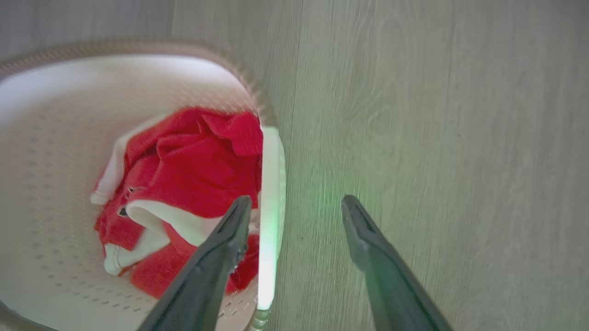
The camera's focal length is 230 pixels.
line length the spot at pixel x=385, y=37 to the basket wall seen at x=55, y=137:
0.404 m
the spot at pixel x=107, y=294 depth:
0.236 m
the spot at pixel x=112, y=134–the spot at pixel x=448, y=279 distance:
0.459 m
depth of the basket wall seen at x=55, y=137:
0.233 m
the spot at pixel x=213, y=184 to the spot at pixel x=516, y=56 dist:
0.403 m
